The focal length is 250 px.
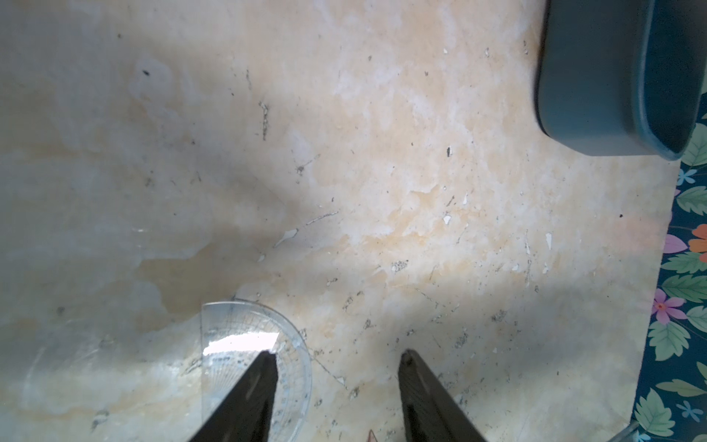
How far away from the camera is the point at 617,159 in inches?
13.12

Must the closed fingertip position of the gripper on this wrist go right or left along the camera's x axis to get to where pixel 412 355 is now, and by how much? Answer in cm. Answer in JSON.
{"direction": "right", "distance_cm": 2.6}

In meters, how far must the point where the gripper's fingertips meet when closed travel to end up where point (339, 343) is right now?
0.06

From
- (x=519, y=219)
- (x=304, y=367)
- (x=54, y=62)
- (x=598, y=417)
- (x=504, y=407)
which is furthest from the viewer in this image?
(x=598, y=417)

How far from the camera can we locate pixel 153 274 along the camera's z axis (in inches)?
4.21

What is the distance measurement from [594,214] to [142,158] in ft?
1.51

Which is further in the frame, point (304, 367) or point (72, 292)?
point (304, 367)

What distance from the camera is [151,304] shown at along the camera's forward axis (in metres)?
0.11

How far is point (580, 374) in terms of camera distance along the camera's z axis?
0.35 m

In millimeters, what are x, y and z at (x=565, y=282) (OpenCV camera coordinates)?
(270, 67, 296)

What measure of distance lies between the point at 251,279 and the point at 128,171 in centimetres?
6.7

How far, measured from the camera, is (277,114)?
0.407 ft

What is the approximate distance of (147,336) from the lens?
0.11 m

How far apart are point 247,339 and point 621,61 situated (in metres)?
0.29

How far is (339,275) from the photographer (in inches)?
5.86

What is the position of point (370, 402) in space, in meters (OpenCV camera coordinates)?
(0.020, 0.115, 0.169)

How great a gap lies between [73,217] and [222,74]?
0.08 meters

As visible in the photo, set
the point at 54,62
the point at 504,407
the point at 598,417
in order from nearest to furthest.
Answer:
the point at 54,62 → the point at 504,407 → the point at 598,417

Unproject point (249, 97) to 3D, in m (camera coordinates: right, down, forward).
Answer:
(-0.044, -0.056, 0.118)

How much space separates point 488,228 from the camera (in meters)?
0.21

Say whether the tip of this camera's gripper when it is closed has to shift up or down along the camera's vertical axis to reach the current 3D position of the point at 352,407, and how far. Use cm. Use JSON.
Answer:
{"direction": "down", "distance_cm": 6.4}

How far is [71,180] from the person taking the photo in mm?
93

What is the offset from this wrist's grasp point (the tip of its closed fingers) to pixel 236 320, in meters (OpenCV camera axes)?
(-0.053, -0.005, 0.029)

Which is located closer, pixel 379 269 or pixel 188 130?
pixel 188 130

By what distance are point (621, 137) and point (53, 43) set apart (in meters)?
0.33

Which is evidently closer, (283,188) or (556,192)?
(283,188)

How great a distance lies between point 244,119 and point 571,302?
0.41 meters
